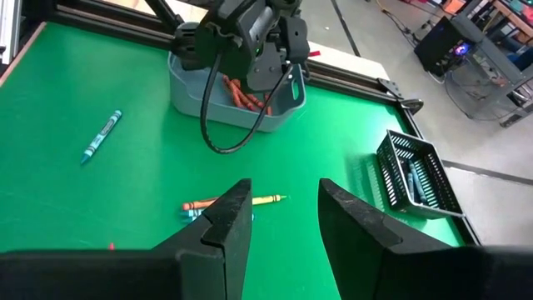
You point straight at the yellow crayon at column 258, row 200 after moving 2 cm to the left and 14 cm down.
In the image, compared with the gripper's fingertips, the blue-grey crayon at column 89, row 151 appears higher.
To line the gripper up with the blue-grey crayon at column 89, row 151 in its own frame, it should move 22 cm to the left and 6 cm down.
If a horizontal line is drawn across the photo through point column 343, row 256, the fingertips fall above it.
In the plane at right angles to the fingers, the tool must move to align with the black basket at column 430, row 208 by 24 cm to the right and 18 cm down.
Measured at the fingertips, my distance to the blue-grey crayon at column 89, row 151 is 30 cm.
